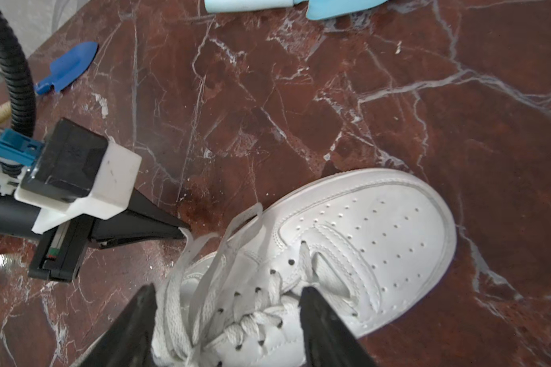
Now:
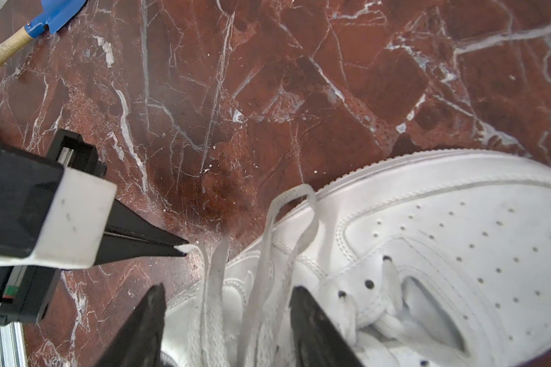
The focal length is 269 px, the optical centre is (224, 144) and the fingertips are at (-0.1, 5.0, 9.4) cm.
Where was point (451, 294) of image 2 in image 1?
[342, 261]
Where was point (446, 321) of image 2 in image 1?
[339, 280]
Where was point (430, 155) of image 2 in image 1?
[342, 173]
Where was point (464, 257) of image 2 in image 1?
[352, 236]
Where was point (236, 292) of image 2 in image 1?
[196, 280]
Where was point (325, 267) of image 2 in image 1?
[263, 255]
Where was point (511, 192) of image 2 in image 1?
[382, 190]
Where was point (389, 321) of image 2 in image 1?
[302, 284]
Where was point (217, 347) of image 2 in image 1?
[174, 308]
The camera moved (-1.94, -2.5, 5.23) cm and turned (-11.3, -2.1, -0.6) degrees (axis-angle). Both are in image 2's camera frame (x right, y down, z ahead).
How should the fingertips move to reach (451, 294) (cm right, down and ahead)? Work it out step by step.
Match in image 1: (342, 261)
Lens distortion: small
Without the rotation = (342, 261) rotated by (11.3, 2.1, 0.6) degrees = (345, 205)
Shift in x = 345 − 451 = -106 px
Pixels from centre = 345 − 224 = 121 px
Depth = (focal length × move right − pixels from centre × move ahead) / shift = (269 × (-1.94) − 121 × 5.23) / (-106) = (-521.86 − 632.83) / (-106) = -1154.69 / (-106) = 10.9 cm
Right of the camera ≈ 9.2 cm
Down from the camera ≈ 5.7 cm
From the fingertips = (right, down, depth) − fingertips = (9.2, 5.7, 10.9) − (-0.1, 5.0, 9.4) = (9.3, 0.7, 1.5) cm
Between the fingers? no
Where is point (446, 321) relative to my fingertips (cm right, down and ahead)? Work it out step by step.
Match in image 1: (339, 280)
Lens distortion: small
Without the rotation = (339, 280) rotated by (11.3, 2.1, 0.6) degrees = (341, 221)
Shift in x = 341 − 446 = -105 px
Pixels from centre = 341 − 224 = 117 px
Depth = (focal length × move right − pixels from centre × move ahead) / shift = (269 × (-1.94) − 117 × 5.23) / (-105) = (-521.86 − 611.91) / (-105) = -1133.77 / (-105) = 10.8 cm
Right of the camera ≈ 9.0 cm
Down from the camera ≈ 6.7 cm
From the fingertips = (right, down, depth) − fingertips = (9.0, 6.7, 10.8) − (-0.1, 5.0, 9.4) = (9.1, 1.7, 1.4) cm
Between the fingers? no
